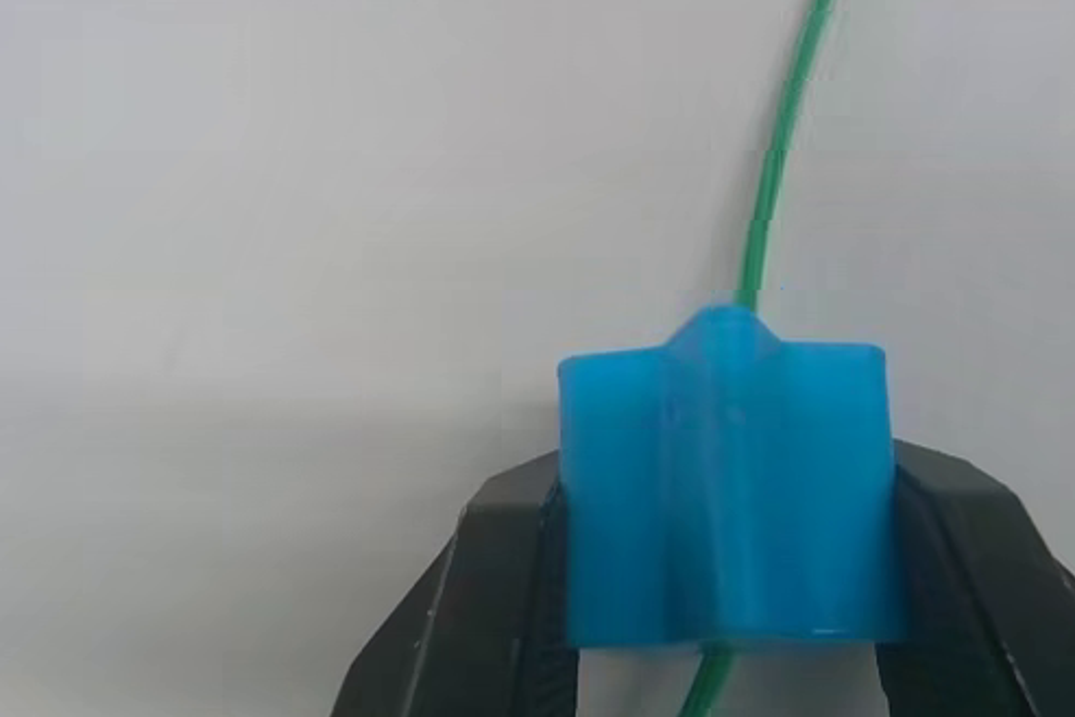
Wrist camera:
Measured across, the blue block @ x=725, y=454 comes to 3.2 cm.
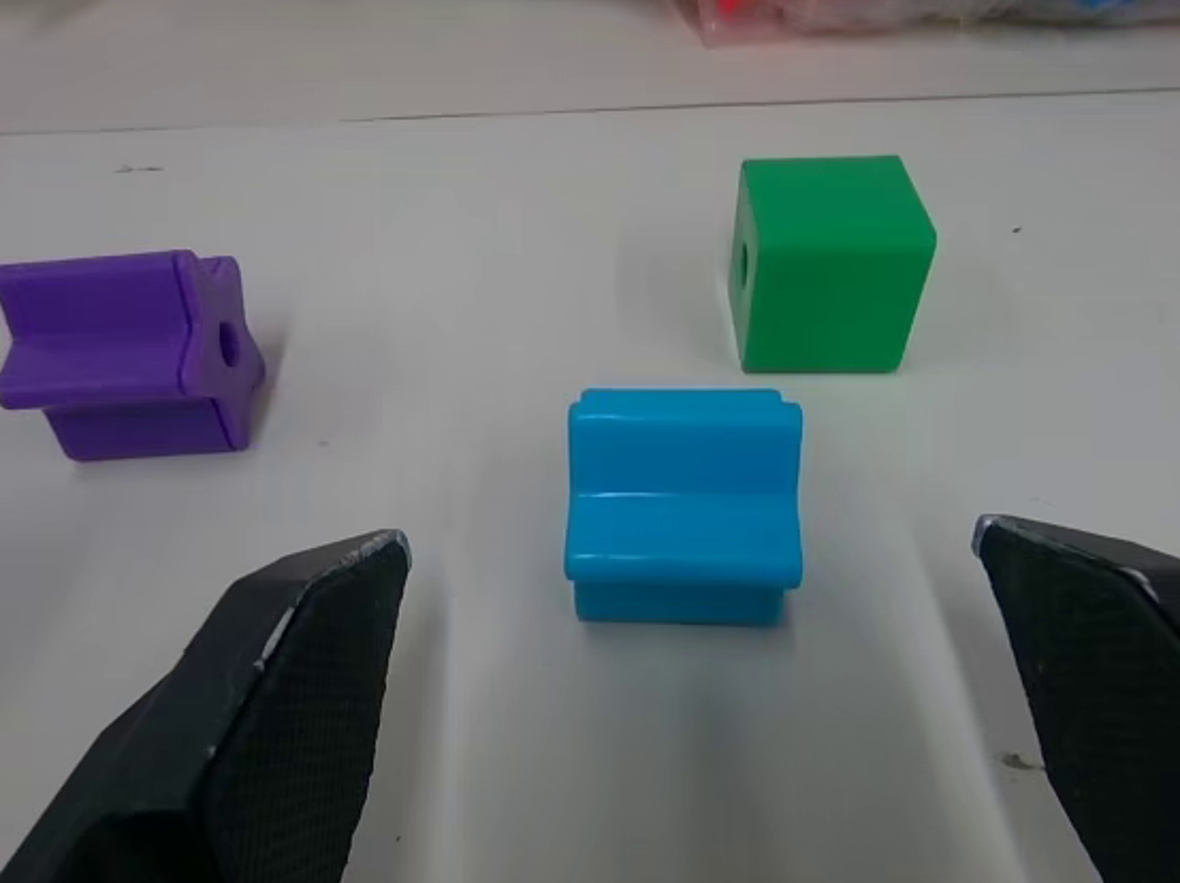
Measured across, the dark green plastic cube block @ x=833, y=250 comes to 3.8 cm.
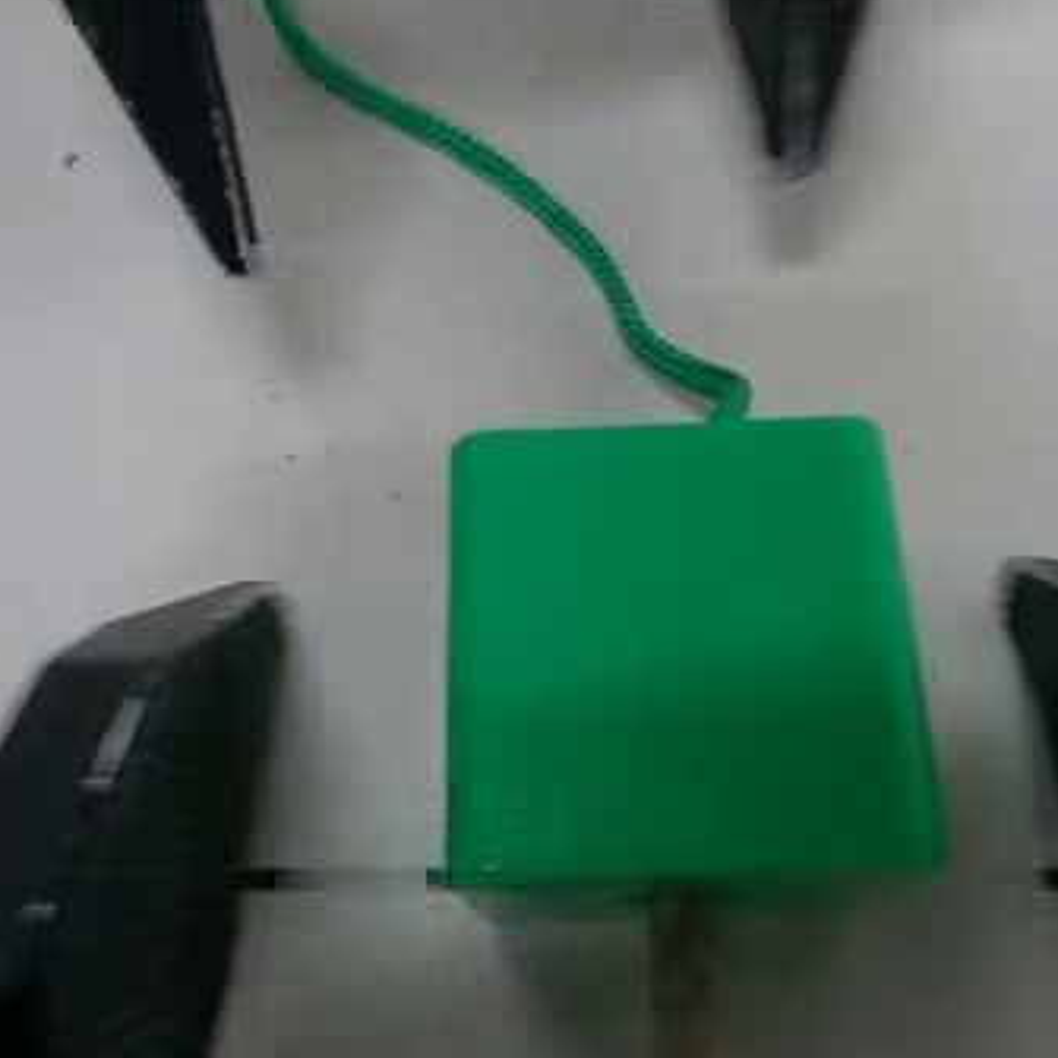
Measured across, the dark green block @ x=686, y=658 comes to 3.1 cm.
